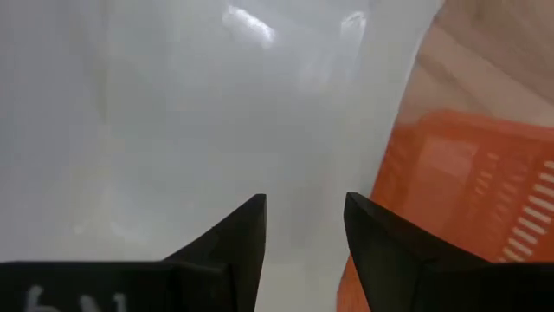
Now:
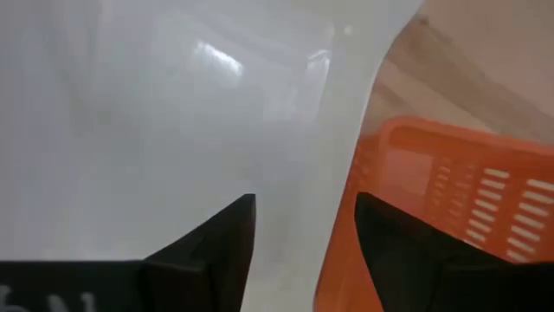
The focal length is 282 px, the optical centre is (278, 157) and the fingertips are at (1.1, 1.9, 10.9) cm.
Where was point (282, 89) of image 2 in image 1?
[314, 57]
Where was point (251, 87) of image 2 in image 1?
[282, 54]
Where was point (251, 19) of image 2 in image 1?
out of view
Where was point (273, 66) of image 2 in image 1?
[305, 30]
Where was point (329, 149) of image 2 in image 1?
[361, 129]
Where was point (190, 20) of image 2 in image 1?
out of view
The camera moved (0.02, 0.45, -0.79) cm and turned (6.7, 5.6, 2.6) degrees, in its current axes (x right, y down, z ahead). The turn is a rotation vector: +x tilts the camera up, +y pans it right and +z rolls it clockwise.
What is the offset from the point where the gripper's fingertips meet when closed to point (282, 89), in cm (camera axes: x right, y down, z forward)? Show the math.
In image 1: (314, 57)
Lens distortion: small
With the camera's turn undone = (314, 57) rotated by (-6.7, -5.6, -2.6) degrees = (282, 93)
Parallax in y = 93 - 89 = 4 px, too small to triangulate
Estimated depth ≈ 16.8 cm
Right of the camera = (x - centre x) * depth / focal length = (282 - 278) * 16.8 / 282 = 0.2 cm
Down from the camera = (y - centre y) * depth / focal length = (89 - 157) * 16.8 / 282 = -4.1 cm
Offset = (right, down, depth) - fingertips = (0.2, -4.1, 16.8) - (1.1, 1.9, 10.9) = (-0.9, -6.0, 5.9) cm
Between the fingers? no
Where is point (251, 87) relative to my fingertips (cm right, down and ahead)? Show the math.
In image 1: (282, 54)
Lens distortion: small
With the camera's turn undone = (282, 54) rotated by (-6.7, -5.6, -2.6) degrees = (251, 90)
Parallax in y = 90 - 87 = 3 px, too small to triangulate
Estimated depth ≈ 16.6 cm
Right of the camera = (x - centre x) * depth / focal length = (251 - 278) * 16.6 / 282 = -1.6 cm
Down from the camera = (y - centre y) * depth / focal length = (87 - 157) * 16.6 / 282 = -4.1 cm
Offset = (right, down, depth) - fingertips = (-1.6, -4.1, 16.6) - (1.1, 1.9, 10.9) = (-2.7, -6.0, 5.7) cm
Between the fingers? no
